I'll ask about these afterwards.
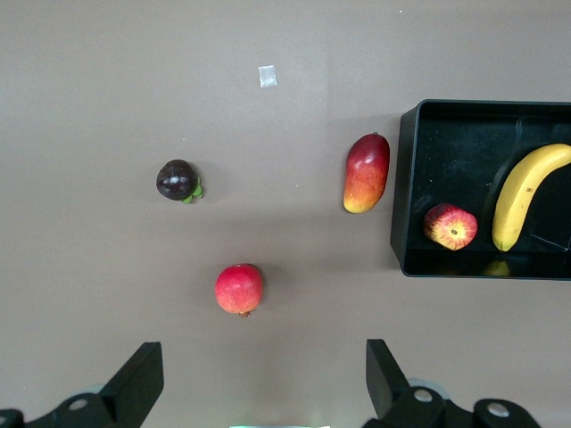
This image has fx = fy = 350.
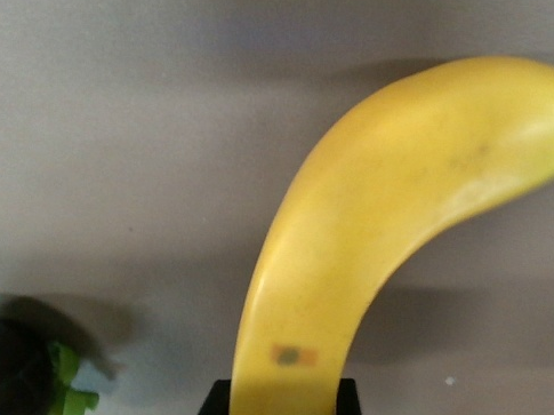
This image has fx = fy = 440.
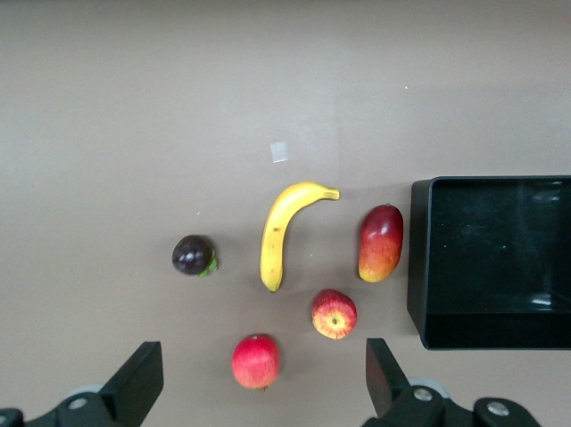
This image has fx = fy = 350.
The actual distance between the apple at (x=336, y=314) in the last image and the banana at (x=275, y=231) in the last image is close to one hundred fifty-two millimetres.
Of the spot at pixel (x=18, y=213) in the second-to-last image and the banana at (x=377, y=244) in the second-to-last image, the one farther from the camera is the spot at pixel (x=18, y=213) in the second-to-last image.
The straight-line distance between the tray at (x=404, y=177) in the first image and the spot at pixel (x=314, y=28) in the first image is two hundred fifty-seven millimetres.
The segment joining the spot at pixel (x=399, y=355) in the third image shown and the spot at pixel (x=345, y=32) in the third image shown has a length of five hundred twenty-nine millimetres.
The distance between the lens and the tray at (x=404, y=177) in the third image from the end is four hundred ninety-one millimetres.
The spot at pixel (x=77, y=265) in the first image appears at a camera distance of six hundred three millimetres.
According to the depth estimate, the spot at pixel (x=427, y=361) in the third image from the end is six hundred thirty-two millimetres from the camera.
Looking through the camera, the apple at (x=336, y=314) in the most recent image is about five hundred eleven millimetres away.
